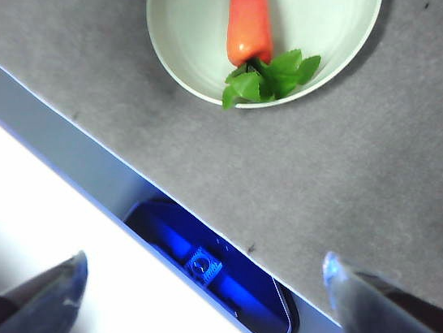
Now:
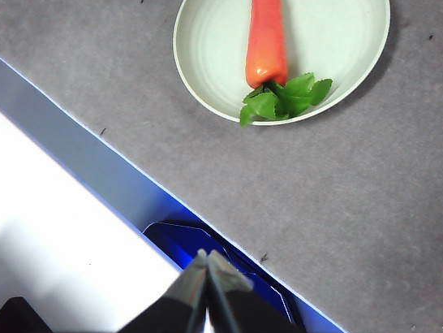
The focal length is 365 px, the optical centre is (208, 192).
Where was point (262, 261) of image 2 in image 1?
[249, 251]
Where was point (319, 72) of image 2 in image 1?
[306, 48]
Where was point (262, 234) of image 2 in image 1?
[249, 223]
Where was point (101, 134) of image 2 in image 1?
[74, 118]
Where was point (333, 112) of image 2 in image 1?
[322, 92]
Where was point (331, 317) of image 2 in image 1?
[320, 307]
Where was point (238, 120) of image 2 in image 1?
[220, 103]
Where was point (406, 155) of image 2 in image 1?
[398, 137]
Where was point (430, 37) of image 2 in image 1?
[426, 6]
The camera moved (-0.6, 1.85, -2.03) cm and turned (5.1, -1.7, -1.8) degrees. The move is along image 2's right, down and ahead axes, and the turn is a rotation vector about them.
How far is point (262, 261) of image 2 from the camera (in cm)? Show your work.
In image 1: (249, 251)
Lens distortion: small
With the camera's turn undone = (249, 251) rotated by (-5.1, 1.7, 1.8) degrees = (258, 287)
Shift in y = 287 - 261 = 26 px
Pixels from centre = 287 - 192 = 95 px
Depth = (focal length × move down - pixels from centre × move ahead) / shift = (365 × 1.85 - 95 × (-2.03)) / 26 = (675.25 - (-192.85)) / 26 = 868.1 / 26 = 33.4 cm
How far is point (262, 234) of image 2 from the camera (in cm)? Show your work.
In image 1: (249, 223)
Lens distortion: small
With the camera's turn undone = (249, 223) rotated by (-5.1, 1.7, 1.8) degrees = (259, 258)
Shift in y = 258 - 234 = 24 px
Pixels from centre = 258 - 192 = 66 px
Depth = (focal length × move down - pixels from centre × move ahead) / shift = (365 × 1.85 - 66 × (-2.03)) / 24 = (675.25 - (-133.98)) / 24 = 809.23 / 24 = 33.7 cm
